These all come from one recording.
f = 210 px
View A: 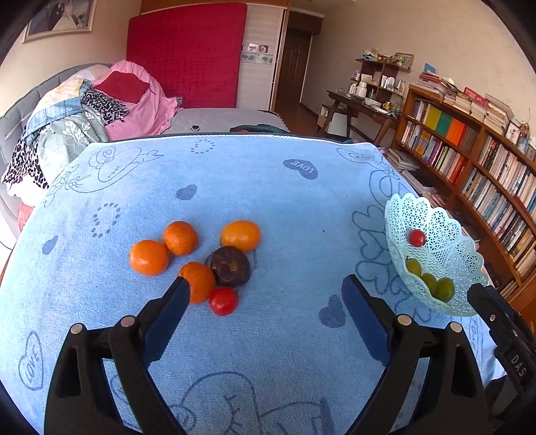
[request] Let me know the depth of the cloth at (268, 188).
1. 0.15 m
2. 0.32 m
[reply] 2. 0.32 m
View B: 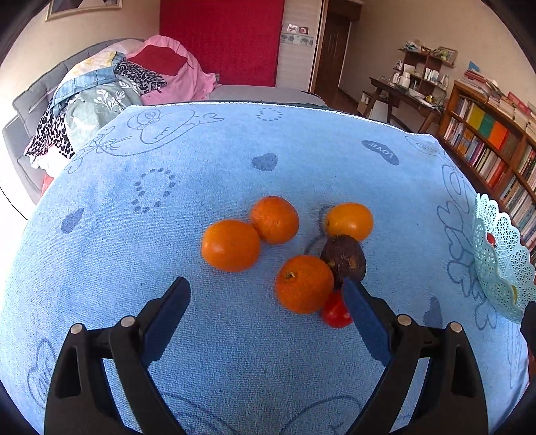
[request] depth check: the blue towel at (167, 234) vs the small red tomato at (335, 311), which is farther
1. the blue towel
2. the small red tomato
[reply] 1. the blue towel
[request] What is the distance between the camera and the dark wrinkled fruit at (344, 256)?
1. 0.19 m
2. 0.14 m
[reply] 2. 0.14 m
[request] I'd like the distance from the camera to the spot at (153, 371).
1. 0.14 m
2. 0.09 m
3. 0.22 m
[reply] 2. 0.09 m
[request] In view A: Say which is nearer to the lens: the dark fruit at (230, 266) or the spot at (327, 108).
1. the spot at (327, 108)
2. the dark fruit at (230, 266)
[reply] 2. the dark fruit at (230, 266)
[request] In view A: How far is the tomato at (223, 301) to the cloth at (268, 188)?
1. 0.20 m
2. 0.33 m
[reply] 1. 0.20 m
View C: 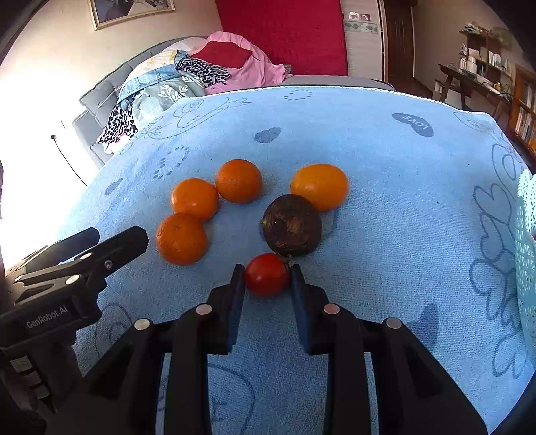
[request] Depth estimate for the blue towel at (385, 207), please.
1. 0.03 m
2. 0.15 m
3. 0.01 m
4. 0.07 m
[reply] 2. 0.15 m
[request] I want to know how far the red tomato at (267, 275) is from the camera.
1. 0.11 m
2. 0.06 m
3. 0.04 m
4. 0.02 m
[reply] 1. 0.11 m
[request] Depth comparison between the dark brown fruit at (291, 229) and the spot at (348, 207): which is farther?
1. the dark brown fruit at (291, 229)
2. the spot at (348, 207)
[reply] 2. the spot at (348, 207)
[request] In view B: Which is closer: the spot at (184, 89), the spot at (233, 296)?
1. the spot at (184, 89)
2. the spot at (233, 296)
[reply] 2. the spot at (233, 296)
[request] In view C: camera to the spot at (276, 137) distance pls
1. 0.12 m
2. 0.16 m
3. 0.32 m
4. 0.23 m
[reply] 4. 0.23 m
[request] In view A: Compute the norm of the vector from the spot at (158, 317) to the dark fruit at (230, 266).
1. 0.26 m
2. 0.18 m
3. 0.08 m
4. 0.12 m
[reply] 4. 0.12 m
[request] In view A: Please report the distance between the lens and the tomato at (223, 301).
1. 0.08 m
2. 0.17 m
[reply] 2. 0.17 m
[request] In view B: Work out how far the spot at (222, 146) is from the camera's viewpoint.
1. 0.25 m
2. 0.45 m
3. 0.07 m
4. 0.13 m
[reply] 1. 0.25 m
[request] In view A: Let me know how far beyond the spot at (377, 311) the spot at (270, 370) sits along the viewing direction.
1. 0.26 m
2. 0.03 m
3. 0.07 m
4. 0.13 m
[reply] 3. 0.07 m
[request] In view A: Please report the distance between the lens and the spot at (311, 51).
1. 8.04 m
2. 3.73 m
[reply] 2. 3.73 m
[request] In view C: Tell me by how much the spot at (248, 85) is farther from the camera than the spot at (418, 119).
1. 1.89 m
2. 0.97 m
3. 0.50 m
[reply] 2. 0.97 m
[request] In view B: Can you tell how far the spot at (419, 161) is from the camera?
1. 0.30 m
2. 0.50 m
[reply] 1. 0.30 m
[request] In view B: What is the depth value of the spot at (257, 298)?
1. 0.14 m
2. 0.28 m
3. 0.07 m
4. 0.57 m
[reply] 1. 0.14 m
